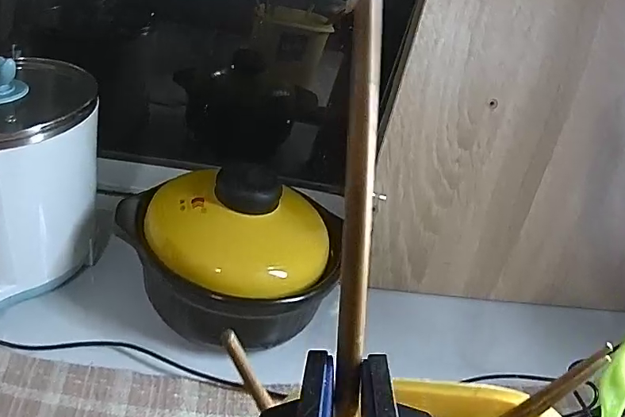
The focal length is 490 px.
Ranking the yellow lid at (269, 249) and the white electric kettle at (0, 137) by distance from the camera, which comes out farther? yellow lid
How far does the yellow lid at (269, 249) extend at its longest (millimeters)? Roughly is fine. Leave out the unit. 140
